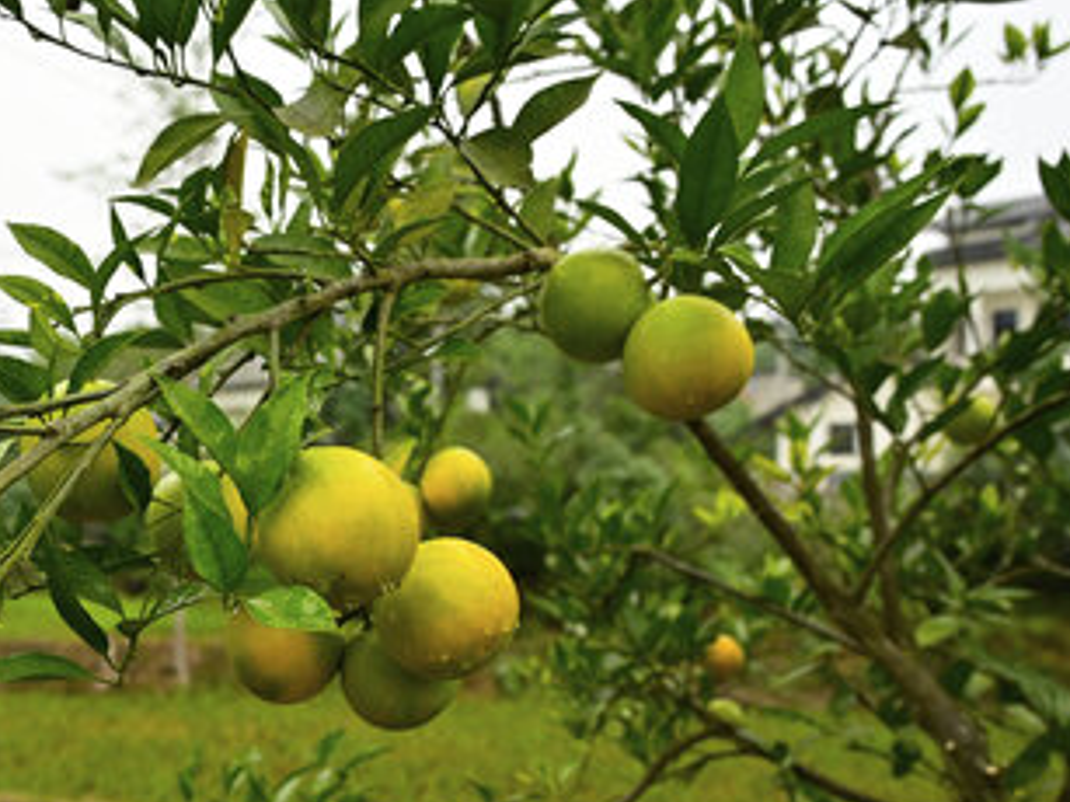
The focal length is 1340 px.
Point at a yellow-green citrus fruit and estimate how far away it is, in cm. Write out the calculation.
Location: (339, 528)
Edge pixels: (256, 521), (416, 531)
Span in the image = √((416 − 256)² + (531 − 521)²) = 160 px
True span ≈ 6.4 cm
Depth = focal length × true span ÷ span in the image = 1340 × 6.4 ÷ 160 = 53.6 cm
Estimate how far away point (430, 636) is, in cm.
58.5
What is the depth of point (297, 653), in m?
0.614
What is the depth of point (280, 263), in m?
0.634
